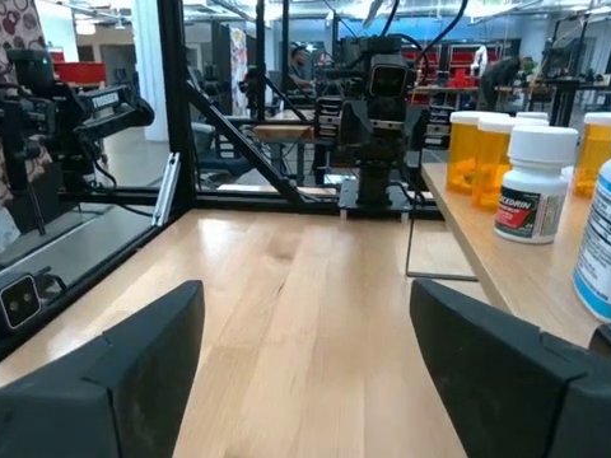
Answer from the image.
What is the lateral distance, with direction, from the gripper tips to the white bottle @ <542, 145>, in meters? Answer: 0.137 right
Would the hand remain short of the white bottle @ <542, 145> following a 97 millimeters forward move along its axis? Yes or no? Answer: yes
